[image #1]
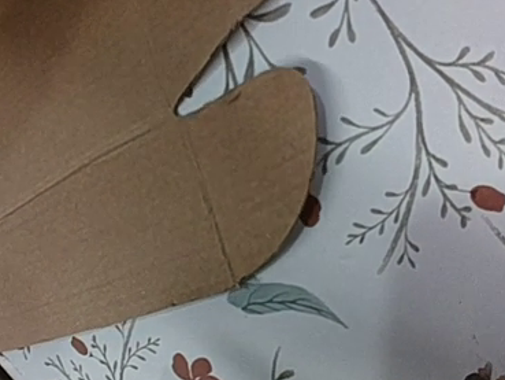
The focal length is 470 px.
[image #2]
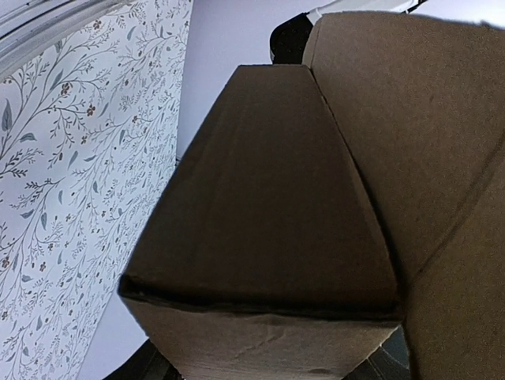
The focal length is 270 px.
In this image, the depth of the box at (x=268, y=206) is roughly 56 mm.
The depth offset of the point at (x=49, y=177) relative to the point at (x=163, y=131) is -411 mm.
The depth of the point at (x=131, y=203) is 664 mm.
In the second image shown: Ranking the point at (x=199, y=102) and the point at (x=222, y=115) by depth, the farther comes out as the point at (x=199, y=102).
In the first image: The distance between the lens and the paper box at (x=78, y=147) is 144 mm.
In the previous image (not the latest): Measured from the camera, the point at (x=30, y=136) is 156 mm away.
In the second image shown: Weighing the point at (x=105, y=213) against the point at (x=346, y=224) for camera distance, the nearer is the point at (x=346, y=224).
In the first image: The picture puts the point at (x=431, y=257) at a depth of 100 mm.
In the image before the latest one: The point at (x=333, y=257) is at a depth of 111 mm.
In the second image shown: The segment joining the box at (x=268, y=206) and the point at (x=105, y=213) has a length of 566 mm.
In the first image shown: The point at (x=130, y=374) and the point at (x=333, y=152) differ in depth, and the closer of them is the point at (x=333, y=152).
